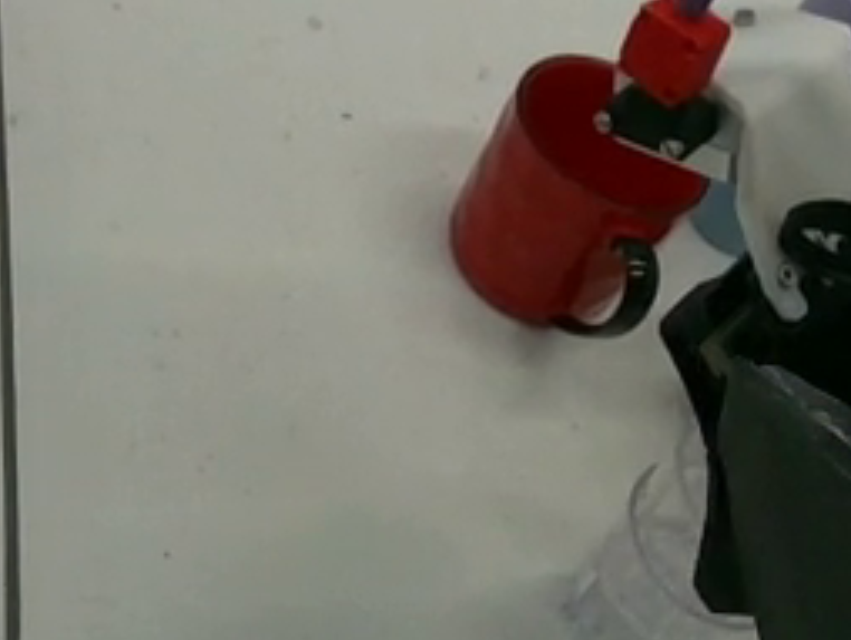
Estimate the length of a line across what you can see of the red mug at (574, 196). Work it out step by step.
Actual size ≈ 7.9 cm
Opposite edges: (484, 151), (658, 238)
Size in the image = √((658 - 484)² + (238 - 151)²) = 195 px
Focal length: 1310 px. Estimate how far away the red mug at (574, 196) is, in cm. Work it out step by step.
Distance = focal length · actual size / size in the image = 1310 · 7.9 / 195 = 53.1 cm
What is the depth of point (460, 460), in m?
0.51
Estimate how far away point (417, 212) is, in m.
0.59
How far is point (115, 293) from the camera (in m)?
0.50
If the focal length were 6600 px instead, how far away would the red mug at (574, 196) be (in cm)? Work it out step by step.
Distance = focal length · actual size / size in the image = 6600 · 7.9 / 195 = 267.4 cm
